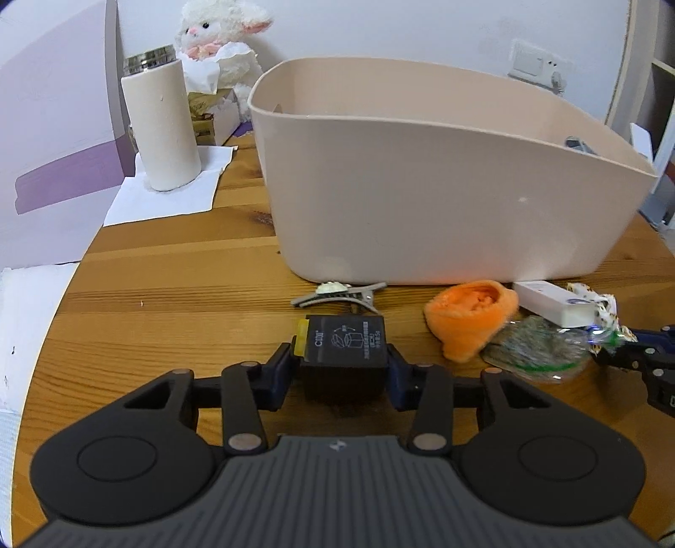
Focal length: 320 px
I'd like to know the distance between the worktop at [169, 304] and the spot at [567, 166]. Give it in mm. Somewhere around 259 mm.
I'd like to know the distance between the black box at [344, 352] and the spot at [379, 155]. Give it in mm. Somewhere around 85 mm.
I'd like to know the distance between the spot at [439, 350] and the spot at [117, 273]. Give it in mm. Somewhere around 253 mm.
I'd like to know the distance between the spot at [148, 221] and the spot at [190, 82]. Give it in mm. Somewhere around 211 mm.
